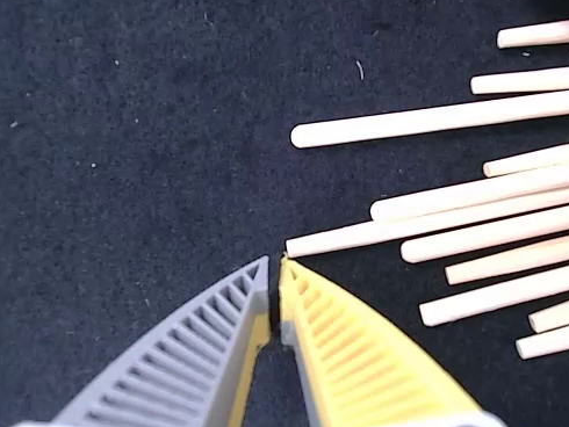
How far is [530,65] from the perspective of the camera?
0.432ft

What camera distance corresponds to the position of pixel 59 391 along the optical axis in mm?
136

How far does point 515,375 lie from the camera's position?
128 millimetres

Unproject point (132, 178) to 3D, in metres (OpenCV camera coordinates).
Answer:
(-0.039, -0.009, 0.138)

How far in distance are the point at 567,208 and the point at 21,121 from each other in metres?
0.140

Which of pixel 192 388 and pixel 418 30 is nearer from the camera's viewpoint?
pixel 192 388

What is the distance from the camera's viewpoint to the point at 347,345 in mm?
99

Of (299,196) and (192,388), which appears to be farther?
(299,196)

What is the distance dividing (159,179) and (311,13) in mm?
59

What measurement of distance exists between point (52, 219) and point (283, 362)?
69 millimetres

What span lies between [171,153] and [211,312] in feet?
0.164

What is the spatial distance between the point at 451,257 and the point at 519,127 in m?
0.037

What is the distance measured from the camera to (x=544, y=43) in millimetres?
131

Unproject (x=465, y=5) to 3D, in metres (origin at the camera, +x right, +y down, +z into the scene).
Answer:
(0.047, -0.054, 0.134)

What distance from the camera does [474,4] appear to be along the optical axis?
5.26 inches

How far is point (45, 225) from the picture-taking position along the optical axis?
139mm

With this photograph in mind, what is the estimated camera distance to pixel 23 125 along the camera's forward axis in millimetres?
141

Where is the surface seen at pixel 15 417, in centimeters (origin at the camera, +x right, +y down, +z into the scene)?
(-6.7, 5.1, 13.7)

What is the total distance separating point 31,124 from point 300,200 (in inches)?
2.89

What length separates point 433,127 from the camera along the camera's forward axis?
0.128m
